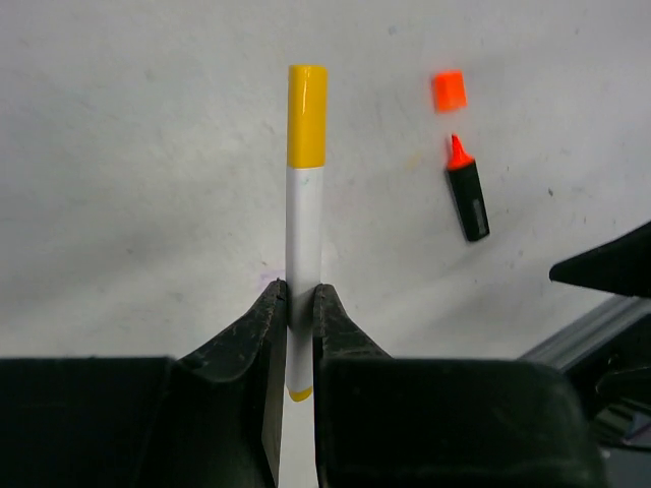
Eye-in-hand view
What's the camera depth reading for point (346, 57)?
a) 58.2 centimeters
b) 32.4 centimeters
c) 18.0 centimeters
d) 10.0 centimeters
b) 32.4 centimeters
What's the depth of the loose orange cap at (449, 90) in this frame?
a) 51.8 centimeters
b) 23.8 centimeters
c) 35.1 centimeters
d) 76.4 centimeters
c) 35.1 centimeters
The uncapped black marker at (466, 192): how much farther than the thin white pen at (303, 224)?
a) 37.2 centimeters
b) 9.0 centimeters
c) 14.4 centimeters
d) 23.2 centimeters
d) 23.2 centimeters
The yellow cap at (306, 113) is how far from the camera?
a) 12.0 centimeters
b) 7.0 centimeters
a) 12.0 centimeters
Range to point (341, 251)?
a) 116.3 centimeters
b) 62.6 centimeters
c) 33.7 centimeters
c) 33.7 centimeters
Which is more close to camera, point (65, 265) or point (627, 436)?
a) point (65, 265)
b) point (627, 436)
a) point (65, 265)
